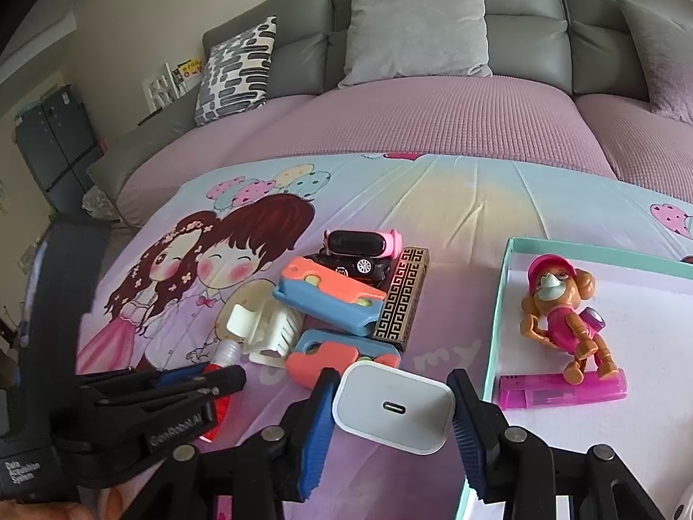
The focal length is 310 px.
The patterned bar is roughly 2.2 centimetres across.
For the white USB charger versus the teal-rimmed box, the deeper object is the teal-rimmed box.
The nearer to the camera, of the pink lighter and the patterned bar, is the pink lighter.
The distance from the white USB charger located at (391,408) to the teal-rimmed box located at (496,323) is 8.4 centimetres.
